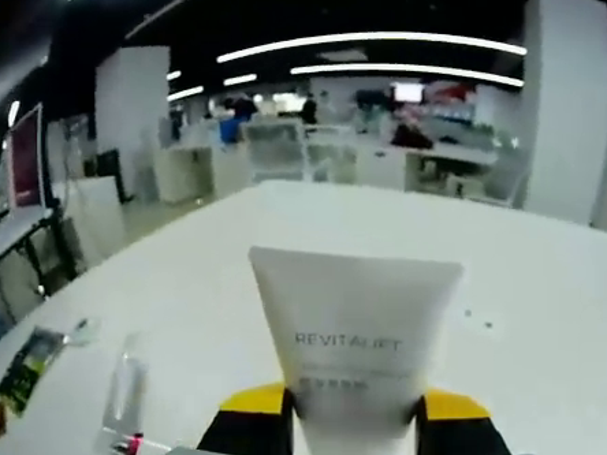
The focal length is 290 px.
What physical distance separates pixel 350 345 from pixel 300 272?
0.082 ft

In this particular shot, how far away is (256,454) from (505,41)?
16.707 feet

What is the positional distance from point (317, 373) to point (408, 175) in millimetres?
2253

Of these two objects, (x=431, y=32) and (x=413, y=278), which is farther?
(x=431, y=32)

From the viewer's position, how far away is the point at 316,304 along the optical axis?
78mm

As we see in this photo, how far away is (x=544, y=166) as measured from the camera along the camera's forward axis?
70.55 inches

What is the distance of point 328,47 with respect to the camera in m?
4.027

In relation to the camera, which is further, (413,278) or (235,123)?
(235,123)

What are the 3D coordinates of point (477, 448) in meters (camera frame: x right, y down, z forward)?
(0.044, 0.059, 0.050)

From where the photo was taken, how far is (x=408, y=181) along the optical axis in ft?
7.102

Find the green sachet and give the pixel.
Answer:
[23,372]

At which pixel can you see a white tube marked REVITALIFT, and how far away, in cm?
(354, 358), 7.7 cm

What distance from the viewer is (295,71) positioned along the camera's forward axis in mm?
4311

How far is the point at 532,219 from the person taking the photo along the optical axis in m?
0.634

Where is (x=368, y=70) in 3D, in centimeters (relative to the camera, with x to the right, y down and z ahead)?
(89.6, -248.3, 398.6)

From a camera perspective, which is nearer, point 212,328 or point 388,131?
point 212,328

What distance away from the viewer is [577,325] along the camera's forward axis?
24.6 cm

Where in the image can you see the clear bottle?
[120,395]

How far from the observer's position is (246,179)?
2.599 m

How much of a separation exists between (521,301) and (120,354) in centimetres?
54.6
